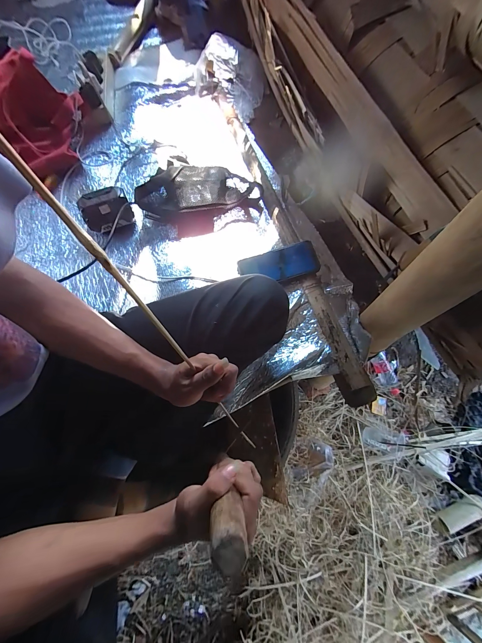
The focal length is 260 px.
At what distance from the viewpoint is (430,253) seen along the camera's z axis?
322mm

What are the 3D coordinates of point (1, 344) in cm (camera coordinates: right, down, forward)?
(-22.2, 2.1, 23.9)

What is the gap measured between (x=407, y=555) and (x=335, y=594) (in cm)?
26.5

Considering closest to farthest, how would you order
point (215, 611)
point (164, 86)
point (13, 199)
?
point (13, 199), point (164, 86), point (215, 611)

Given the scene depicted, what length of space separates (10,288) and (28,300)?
0.065 feet

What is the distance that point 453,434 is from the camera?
3.234 ft

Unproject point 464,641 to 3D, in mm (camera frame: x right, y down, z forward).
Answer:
(719, 1030, 830)

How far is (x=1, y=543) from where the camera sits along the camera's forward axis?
0.264 metres

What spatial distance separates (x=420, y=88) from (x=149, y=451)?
2.480ft

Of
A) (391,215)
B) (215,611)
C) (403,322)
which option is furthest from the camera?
(215,611)

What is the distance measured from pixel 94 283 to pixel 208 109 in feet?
2.084

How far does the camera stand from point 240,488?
27.0cm

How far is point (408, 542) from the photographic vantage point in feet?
2.789

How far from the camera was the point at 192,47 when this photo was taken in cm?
84.2

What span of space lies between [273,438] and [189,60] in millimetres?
1126

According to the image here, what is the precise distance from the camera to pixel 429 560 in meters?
0.822

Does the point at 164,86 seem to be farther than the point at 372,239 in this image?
Yes

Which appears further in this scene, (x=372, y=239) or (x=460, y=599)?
(x=460, y=599)

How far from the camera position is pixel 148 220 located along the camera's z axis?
62.3 cm

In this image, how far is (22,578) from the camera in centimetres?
23.8

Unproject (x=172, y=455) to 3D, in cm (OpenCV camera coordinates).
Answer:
(-11.6, 22.8, 44.1)

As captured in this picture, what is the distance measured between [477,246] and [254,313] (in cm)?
25.9

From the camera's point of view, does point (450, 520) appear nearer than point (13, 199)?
No
